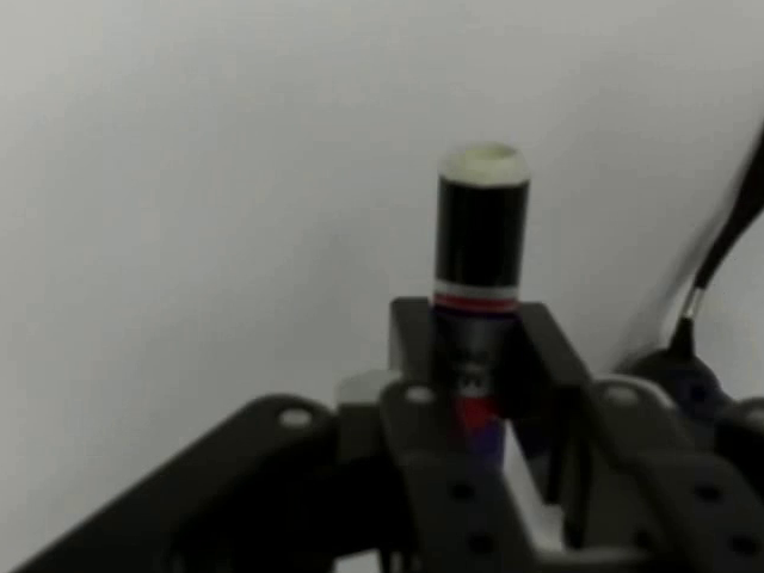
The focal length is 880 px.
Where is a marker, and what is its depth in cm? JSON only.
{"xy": [485, 173], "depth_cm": 15.2}
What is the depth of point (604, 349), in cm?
26.4
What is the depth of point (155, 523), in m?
0.099
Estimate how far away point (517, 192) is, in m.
0.154
